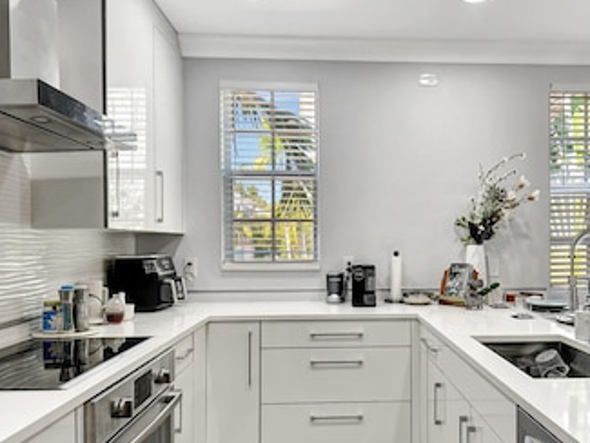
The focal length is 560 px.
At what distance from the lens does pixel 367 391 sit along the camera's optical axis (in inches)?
112

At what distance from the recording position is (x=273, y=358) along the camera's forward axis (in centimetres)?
287

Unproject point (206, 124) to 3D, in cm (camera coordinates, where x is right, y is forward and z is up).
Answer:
(-53, 355, 60)

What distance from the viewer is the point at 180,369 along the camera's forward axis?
2434 mm

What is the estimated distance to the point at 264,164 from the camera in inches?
140

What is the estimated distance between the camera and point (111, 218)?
237cm

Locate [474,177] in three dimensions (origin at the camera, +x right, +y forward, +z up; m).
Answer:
(1.17, 3.48, 0.29)

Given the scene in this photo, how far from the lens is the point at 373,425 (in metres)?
2.84

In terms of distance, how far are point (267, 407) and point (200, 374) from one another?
1.29 feet

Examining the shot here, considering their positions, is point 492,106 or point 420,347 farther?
point 492,106

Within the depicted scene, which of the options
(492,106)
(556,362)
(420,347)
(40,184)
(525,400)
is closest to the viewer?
(525,400)

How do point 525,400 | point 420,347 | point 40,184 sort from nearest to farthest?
point 525,400, point 40,184, point 420,347

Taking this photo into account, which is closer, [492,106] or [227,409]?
[227,409]

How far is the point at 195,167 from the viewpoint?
140 inches

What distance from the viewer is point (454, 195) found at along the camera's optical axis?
3.49 metres

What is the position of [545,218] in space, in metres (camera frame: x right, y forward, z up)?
(1.63, 3.45, 0.02)

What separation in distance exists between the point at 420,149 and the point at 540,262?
3.49 ft

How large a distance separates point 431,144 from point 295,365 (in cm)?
165

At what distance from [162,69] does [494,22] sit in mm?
1859

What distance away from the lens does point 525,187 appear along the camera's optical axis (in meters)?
3.43

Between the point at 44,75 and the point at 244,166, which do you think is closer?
the point at 44,75

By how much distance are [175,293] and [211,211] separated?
0.59m

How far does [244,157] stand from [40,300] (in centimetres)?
154
